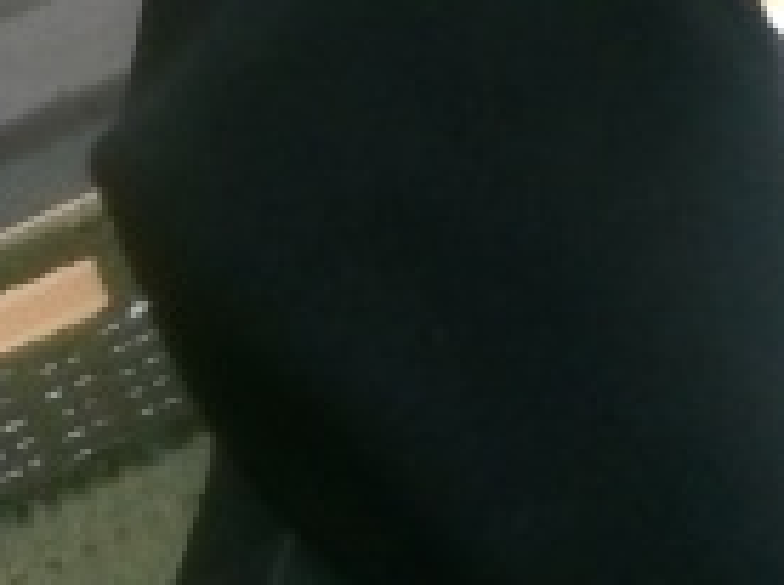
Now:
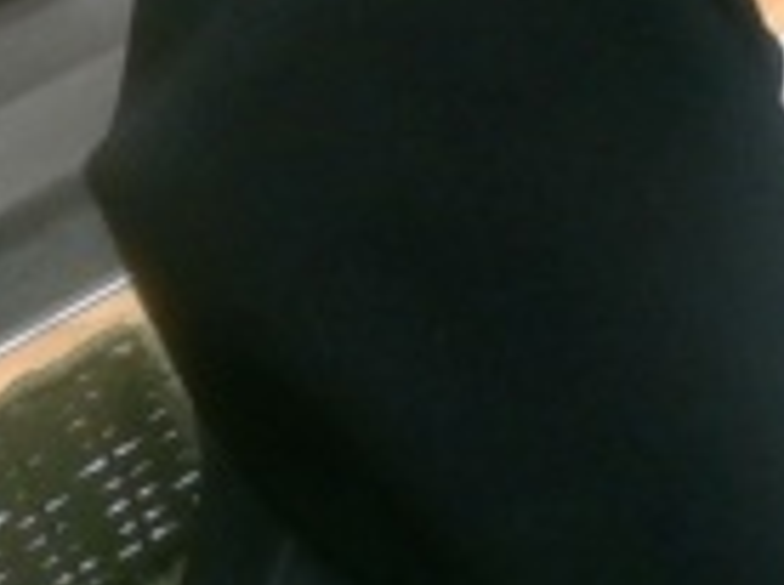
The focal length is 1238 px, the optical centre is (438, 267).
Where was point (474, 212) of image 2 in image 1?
moved
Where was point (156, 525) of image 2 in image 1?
hidden
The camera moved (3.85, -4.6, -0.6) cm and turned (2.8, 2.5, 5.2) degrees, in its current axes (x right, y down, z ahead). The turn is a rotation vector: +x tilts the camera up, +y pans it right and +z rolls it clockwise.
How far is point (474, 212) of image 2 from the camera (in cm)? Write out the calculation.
Same point in image 1: it moved, so can't triangulate
Estimated depth ≈ 6.8 cm
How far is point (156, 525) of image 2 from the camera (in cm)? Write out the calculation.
Same point in image 1: hidden, so can't triangulate
Estimated depth ≈ 46.0 cm
